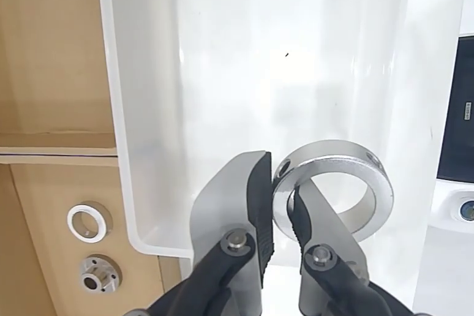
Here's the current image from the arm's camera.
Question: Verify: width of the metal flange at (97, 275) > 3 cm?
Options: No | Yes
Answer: Yes

